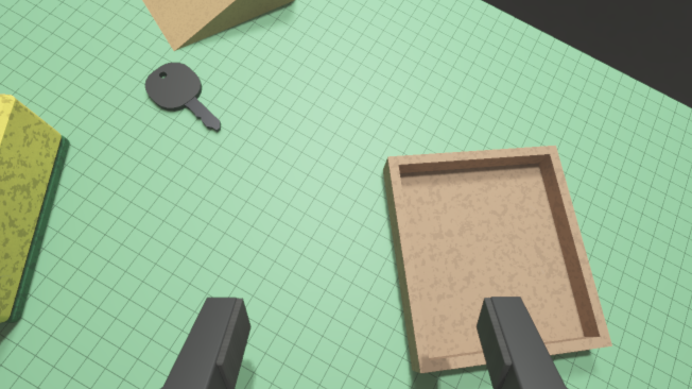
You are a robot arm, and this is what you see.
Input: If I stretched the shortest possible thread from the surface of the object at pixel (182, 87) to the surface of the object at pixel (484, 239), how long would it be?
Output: 89 mm
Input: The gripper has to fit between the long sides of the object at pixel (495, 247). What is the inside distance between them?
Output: 83 mm
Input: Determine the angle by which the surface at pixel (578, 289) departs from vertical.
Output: 0 degrees
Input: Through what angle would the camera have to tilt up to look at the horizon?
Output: 69 degrees
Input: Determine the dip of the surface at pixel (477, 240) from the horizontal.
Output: 0 degrees
